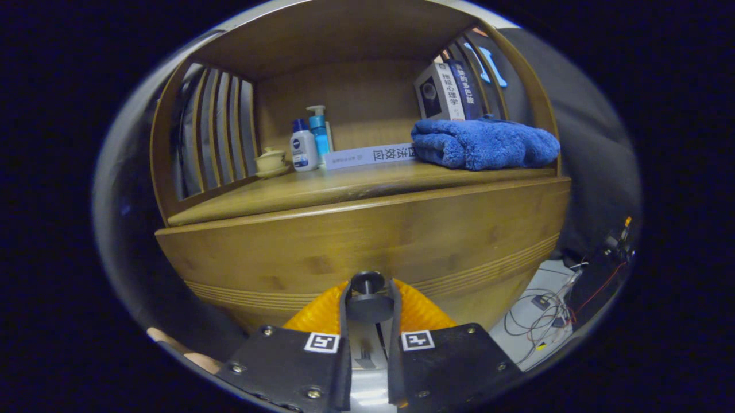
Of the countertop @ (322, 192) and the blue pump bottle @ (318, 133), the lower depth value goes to the countertop.
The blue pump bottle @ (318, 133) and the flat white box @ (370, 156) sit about 16.4 cm from each other.
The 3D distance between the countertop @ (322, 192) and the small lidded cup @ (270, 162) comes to 31.8 cm.
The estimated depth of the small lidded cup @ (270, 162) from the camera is 36.9 cm.
